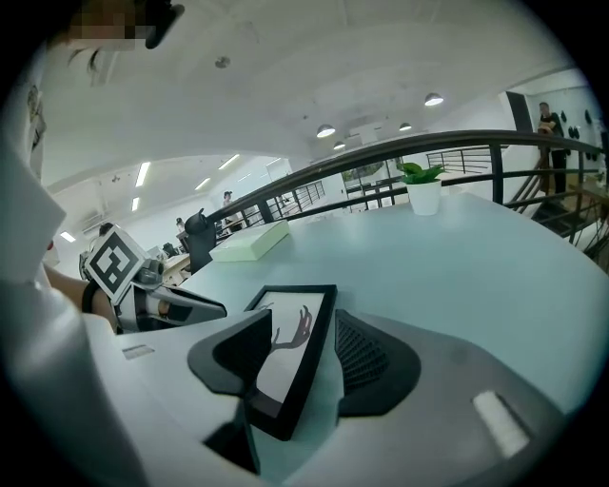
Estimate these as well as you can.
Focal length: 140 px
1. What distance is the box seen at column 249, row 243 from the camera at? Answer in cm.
46.0 centimeters
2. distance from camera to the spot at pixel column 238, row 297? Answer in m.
0.296 meters
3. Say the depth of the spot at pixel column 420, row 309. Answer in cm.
13.2 centimeters
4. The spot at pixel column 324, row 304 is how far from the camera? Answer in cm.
19.1 centimeters
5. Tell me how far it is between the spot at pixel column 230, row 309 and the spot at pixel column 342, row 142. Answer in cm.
656.7 centimeters
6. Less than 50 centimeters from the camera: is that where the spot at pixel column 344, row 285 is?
yes
